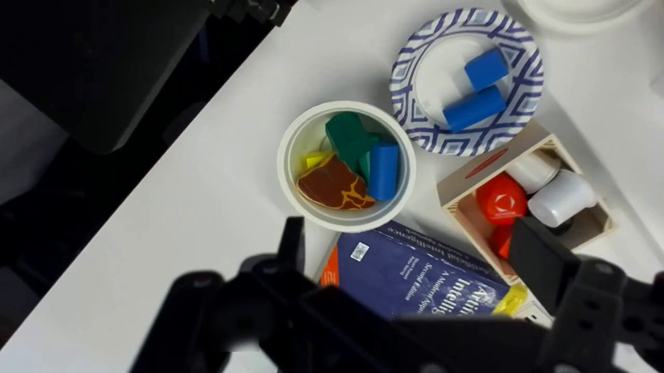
**how far is the blue cylinder at <384, 171> from the white bowl at <284, 178> in real life
Answer in a sentence.**
The white bowl at <284, 178> and the blue cylinder at <384, 171> are 116 millimetres apart.

**Give the depth of the white bowl at <284, 178> relative to the camera. Answer in a sentence.**
The range from the camera to the white bowl at <284, 178> is 442 millimetres.

**How far is the surface at <120, 108> to the surface at <393, 193>? Answer in a sentence.**
As the crow flies, the surface at <120, 108> to the surface at <393, 193> is 290 millimetres.

**From the camera's viewpoint, is the surface at <495, 355> closer in than the surface at <393, 193>? Answer yes or no.**
Yes.

**the depth at the surface at <52, 340>? Answer in a sentence.**
The scene depth at the surface at <52, 340> is 713 millimetres.

**When you look at this photo, can you tell me which of the two, the blue cylinder at <384, 171> or the surface at <118, 140>, is positioned farther away from the camera that took it? Answer in a sentence.**
Of the pair the blue cylinder at <384, 171> and the surface at <118, 140>, the one farther out is the blue cylinder at <384, 171>.

**Can you estimate how far the surface at <593, 154> is from the surface at <118, 140>? Answer in a sentence.**
A straight line from the surface at <118, 140> to the surface at <593, 154> would be 504 millimetres long.

